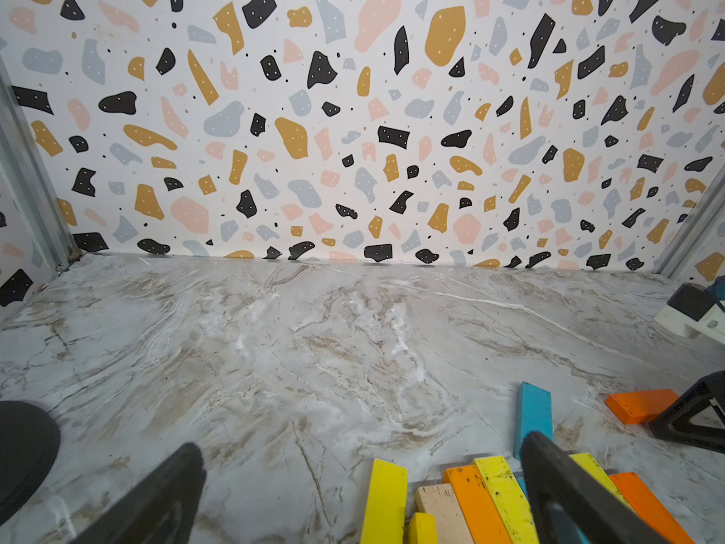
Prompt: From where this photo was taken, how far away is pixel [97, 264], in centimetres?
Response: 44.8

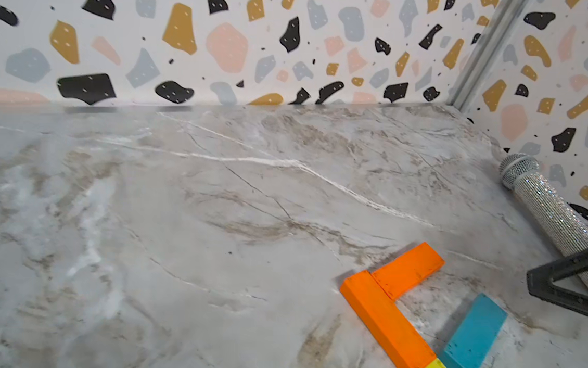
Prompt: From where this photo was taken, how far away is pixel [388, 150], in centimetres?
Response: 51.2

